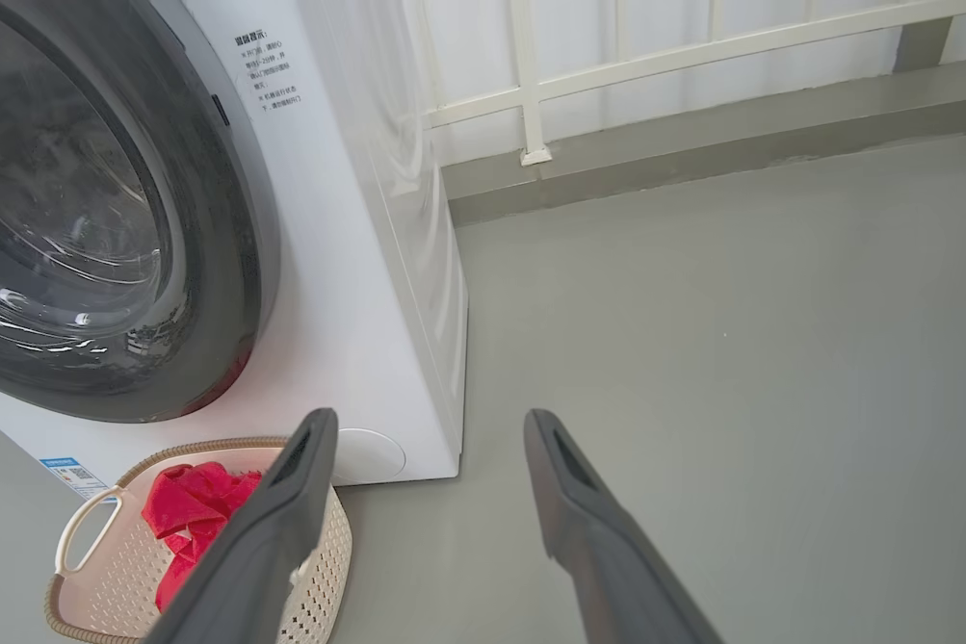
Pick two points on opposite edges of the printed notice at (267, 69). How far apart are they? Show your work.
True size: about 3.2 cm
Edge pixels: (246, 76), (291, 63)
Apparent size = sqrt((291 - 246)^2 + (76 - 63)^2) = 47 px
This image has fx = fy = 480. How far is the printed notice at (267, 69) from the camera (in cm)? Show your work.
Depth = focal length * true size / apparent size = 480 * 3.2 / 47 = 32.7 cm
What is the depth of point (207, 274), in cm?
39.4
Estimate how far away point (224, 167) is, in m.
0.32
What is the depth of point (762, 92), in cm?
112.5
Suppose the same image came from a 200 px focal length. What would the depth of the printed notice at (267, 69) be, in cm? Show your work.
Depth = focal length * true size / apparent size = 200 * 3.2 / 47 = 13.6 cm
